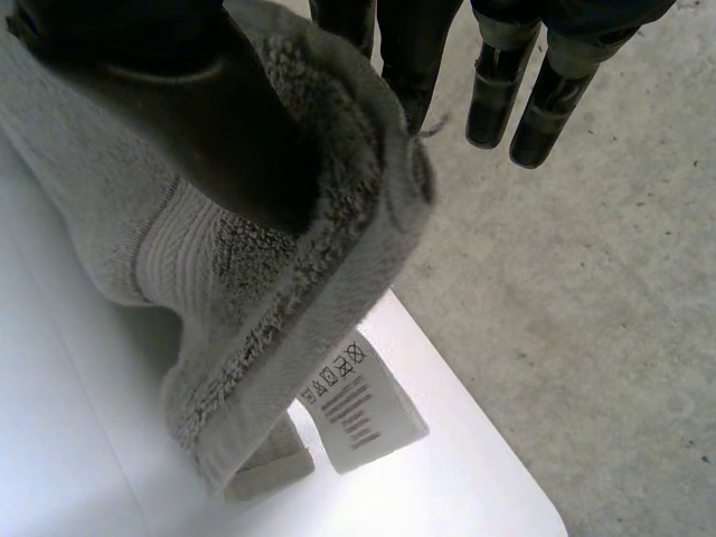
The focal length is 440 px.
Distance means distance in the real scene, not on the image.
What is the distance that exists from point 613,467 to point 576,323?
208 mm

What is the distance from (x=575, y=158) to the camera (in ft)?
2.069

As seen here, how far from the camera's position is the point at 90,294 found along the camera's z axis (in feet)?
1.328

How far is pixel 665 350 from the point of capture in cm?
58.7

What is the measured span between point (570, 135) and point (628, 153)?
0.080m

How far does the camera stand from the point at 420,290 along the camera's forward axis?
2.492 ft

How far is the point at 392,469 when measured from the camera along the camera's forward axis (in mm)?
517

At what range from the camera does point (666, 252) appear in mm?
581

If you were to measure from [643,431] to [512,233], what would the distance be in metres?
0.328

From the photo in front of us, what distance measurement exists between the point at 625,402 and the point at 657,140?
0.360m

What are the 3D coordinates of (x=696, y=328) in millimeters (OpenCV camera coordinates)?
(446, 83, 569)

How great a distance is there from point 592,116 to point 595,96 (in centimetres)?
2.8

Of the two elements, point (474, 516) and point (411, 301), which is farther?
point (411, 301)

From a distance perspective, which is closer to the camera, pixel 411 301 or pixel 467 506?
pixel 467 506

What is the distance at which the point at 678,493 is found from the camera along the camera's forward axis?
0.585 meters

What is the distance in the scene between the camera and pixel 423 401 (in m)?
0.631

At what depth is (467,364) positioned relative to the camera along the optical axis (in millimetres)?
723

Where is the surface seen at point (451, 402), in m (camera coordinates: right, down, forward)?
(0.148, 0.209, 0.670)

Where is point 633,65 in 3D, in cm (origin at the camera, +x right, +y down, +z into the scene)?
(37.7, -26.9, 58.8)

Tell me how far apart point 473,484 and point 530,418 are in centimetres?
15.9
